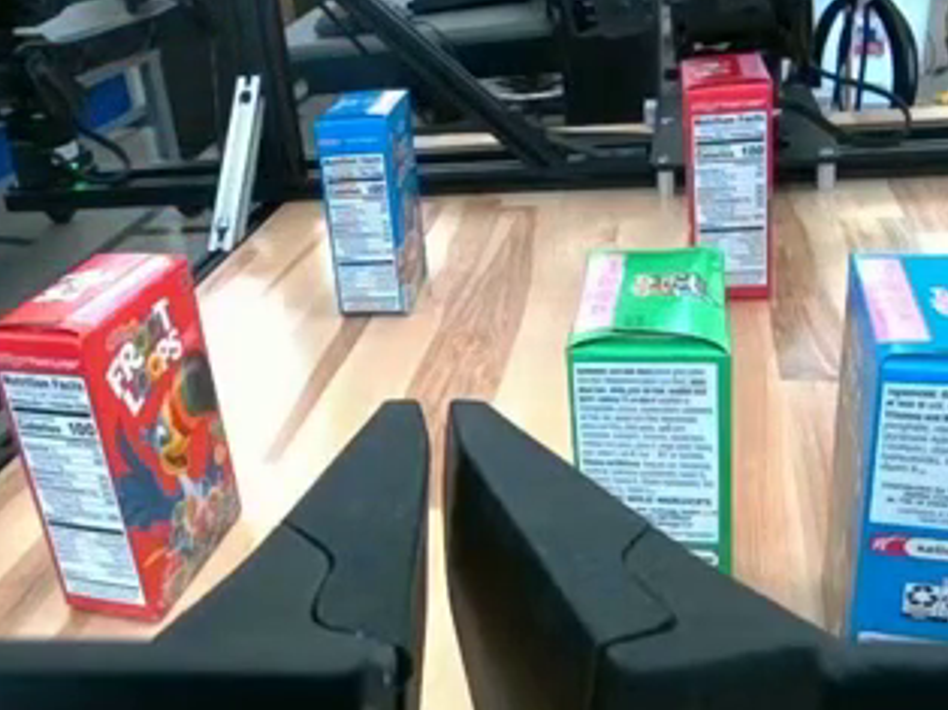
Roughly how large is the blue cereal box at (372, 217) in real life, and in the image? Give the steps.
Actual span ~ 12.7 cm
Edges: (360, 95), (383, 312)
Span in the image = sqrt((383 - 360)**2 + (312 - 95)**2) = 218 px
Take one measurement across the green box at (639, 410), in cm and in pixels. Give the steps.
Actual span ~ 4.0 cm
Edges: (572, 411), (729, 409)
Span in the image = sqrt((729 - 572)**2 + (411 - 409)**2) = 157 px
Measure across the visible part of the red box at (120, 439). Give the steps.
Actual span ~ 7.6 cm
Edges: (24, 471), (216, 408)
Span in the image = sqrt((216 - 24)**2 + (471 - 408)**2) = 202 px
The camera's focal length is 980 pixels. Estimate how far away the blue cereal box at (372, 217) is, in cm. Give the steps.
Distance = focal length * actual span / span in the image = 980 * 12.7 / 218 = 57.1 cm
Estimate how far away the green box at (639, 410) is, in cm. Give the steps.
Distance = focal length * actual span / span in the image = 980 * 4.0 / 157 = 25.0 cm
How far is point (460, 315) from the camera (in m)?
0.569
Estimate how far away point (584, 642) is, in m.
0.059
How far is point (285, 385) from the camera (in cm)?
52.4
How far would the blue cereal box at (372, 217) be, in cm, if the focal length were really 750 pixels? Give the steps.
Distance = focal length * actual span / span in the image = 750 * 12.7 / 218 = 43.7 cm
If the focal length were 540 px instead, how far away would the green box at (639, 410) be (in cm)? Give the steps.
Distance = focal length * actual span / span in the image = 540 * 4.0 / 157 = 13.8 cm
